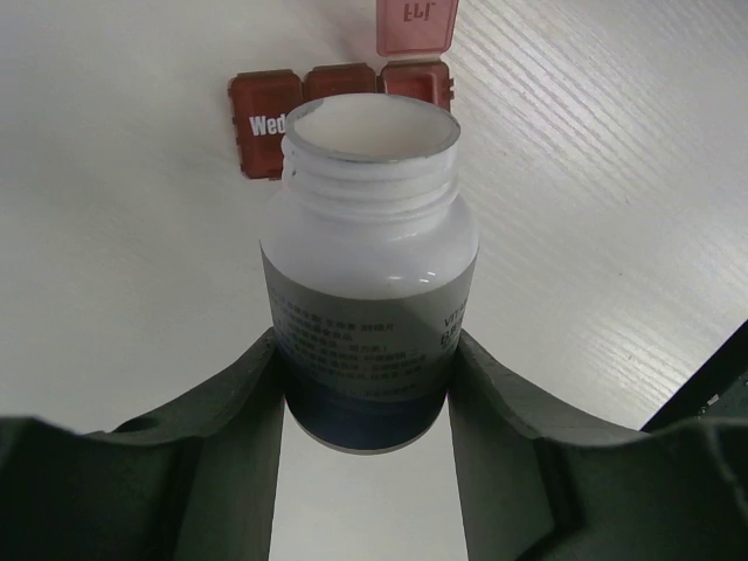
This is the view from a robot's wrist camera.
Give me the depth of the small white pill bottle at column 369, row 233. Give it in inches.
3.5 inches
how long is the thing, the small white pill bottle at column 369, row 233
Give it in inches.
3.6 inches
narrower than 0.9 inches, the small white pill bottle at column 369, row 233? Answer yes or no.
No
